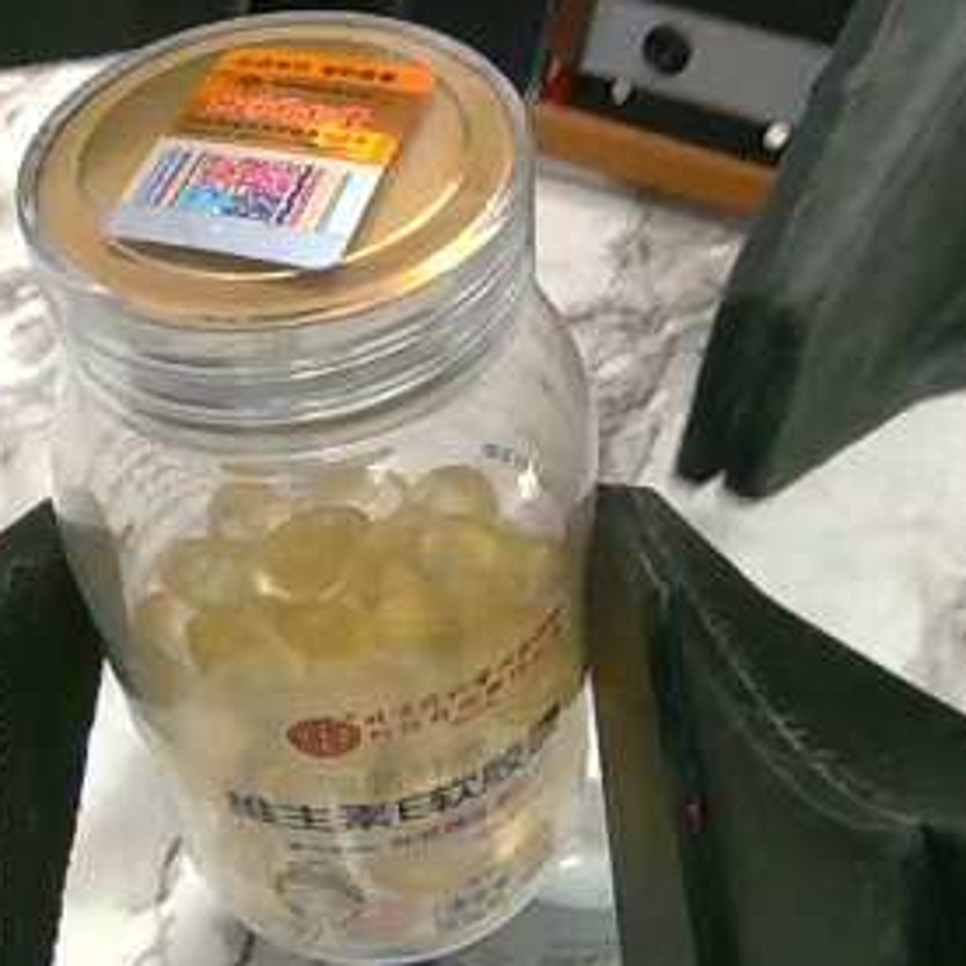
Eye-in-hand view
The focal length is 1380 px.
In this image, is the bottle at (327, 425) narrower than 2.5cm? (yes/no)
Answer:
no
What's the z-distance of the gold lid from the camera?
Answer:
roughly 9.7cm
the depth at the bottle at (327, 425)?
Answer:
roughly 10.0cm
